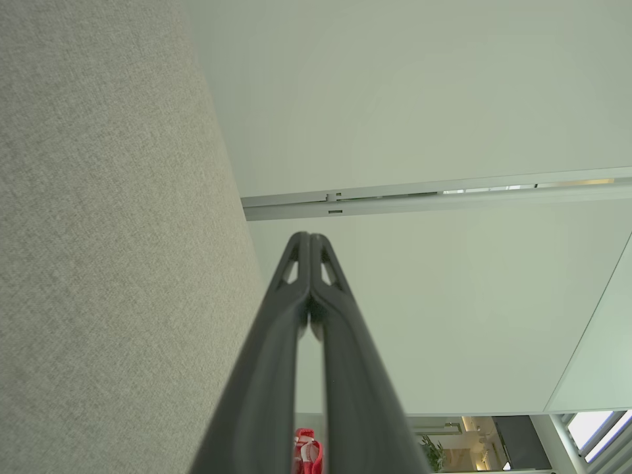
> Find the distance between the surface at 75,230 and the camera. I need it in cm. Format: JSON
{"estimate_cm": 13.9}
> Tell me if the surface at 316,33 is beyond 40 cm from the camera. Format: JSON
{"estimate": true}
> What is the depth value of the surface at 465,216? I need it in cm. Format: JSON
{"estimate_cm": 76.3}
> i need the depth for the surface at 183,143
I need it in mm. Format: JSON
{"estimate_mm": 234}
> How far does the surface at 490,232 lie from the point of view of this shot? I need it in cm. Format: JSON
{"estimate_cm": 77.8}
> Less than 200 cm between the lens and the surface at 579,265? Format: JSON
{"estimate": true}
